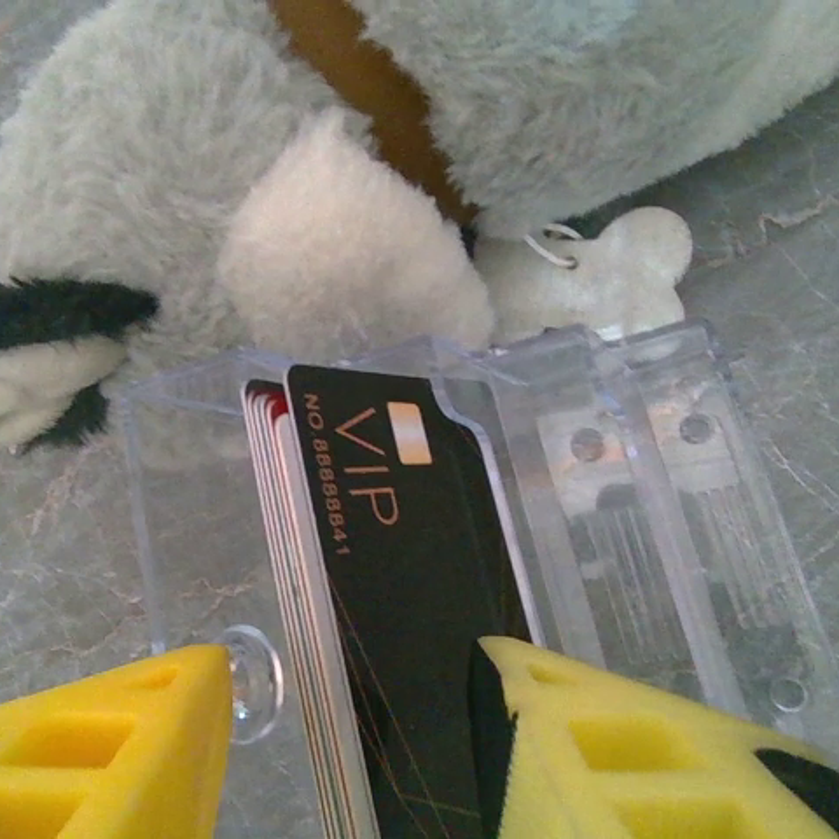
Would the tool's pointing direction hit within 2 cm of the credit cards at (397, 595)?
Yes.
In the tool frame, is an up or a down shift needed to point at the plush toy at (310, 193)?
Up.
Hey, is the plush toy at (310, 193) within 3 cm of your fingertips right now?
No.
